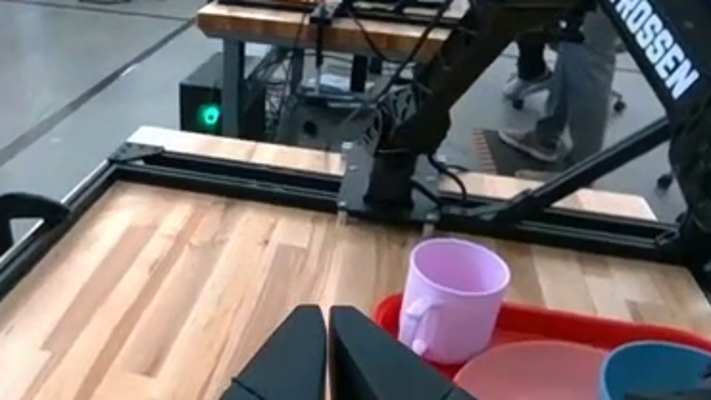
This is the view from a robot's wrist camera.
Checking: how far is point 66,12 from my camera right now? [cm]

~471.7 cm

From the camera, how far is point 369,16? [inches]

~71.7 in

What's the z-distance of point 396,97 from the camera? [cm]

~73.9 cm

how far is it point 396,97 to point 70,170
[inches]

~88.1 in

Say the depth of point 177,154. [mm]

~875 mm

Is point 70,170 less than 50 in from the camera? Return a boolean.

False

